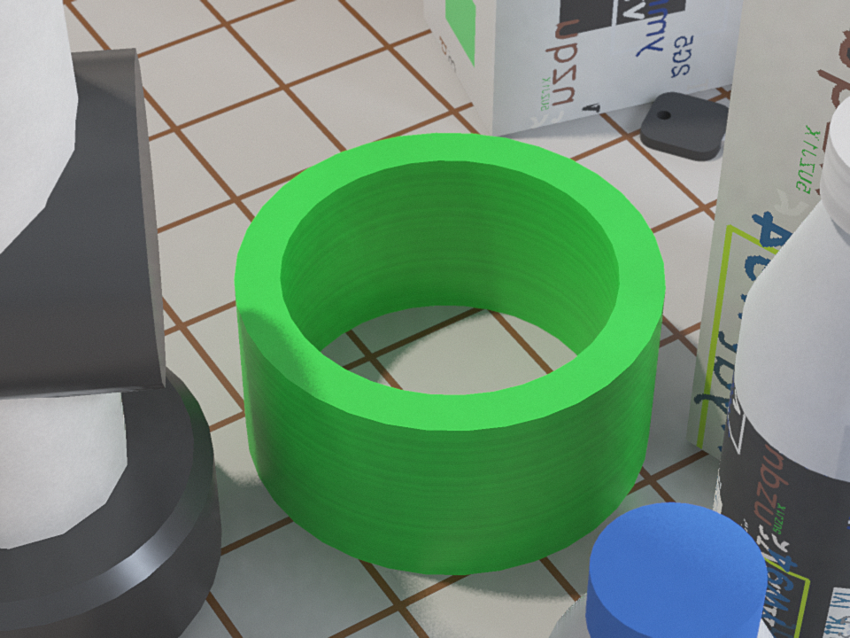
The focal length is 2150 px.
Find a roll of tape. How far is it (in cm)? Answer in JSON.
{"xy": [449, 449], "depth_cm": 45.1}
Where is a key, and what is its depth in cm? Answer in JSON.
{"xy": [685, 127], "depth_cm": 58.6}
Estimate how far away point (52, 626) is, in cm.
43.3
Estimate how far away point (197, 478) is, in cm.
45.6
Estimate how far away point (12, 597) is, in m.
0.43
